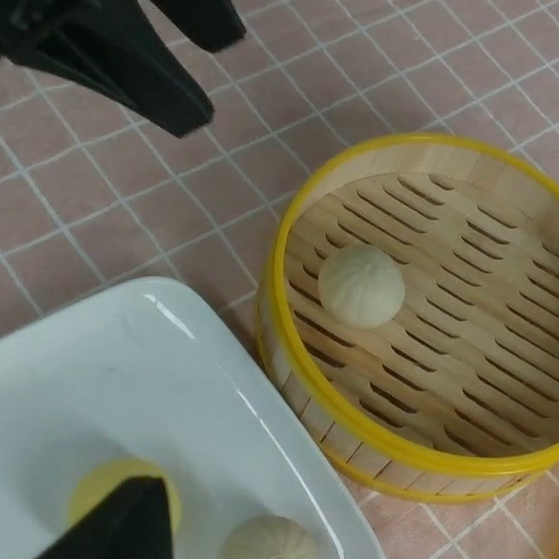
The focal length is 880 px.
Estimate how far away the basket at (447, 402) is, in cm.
52.2
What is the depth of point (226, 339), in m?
0.512
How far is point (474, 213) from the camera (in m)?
0.592
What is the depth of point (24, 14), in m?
0.315
